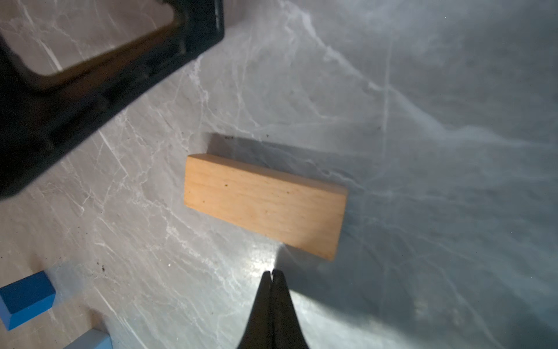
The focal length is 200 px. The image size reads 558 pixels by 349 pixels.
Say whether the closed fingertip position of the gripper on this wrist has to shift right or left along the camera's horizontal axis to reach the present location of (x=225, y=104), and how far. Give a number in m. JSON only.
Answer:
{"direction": "left", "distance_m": 0.023}

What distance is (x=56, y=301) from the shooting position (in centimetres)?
20.7

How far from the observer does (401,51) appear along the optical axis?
70 millimetres

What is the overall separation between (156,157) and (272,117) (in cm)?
8.1

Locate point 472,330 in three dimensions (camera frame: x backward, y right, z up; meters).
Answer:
(-0.072, 0.074, -0.055)

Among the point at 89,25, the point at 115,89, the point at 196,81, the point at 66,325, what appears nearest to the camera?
the point at 115,89

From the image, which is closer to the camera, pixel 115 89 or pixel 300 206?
pixel 115 89

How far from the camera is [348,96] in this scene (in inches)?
3.08

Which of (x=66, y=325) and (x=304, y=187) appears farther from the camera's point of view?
(x=66, y=325)

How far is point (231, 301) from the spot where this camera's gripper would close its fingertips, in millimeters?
37

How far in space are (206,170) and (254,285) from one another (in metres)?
0.06

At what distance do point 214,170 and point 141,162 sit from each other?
0.07m

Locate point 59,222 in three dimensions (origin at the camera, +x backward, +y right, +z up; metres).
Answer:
(-0.183, -0.200, -0.046)

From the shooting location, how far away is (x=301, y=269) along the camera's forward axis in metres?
0.10

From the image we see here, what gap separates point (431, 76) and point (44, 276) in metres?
0.36

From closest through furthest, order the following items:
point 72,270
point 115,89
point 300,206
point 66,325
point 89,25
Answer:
point 115,89, point 300,206, point 89,25, point 72,270, point 66,325

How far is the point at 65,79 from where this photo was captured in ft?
0.20

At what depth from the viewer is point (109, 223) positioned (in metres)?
0.15

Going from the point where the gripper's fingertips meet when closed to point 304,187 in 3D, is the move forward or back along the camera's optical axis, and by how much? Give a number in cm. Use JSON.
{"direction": "back", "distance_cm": 1.9}

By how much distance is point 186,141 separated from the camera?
113 millimetres

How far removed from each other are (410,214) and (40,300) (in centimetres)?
32.7

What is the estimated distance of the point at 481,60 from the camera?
0.205ft

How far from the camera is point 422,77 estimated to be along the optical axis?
0.226 ft

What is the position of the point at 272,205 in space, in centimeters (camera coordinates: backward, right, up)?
(-8.2, 0.0, -1.4)

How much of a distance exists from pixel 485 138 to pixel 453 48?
3.0 cm

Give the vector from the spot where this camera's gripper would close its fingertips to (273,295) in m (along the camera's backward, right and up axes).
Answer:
(0.018, 0.001, 0.004)
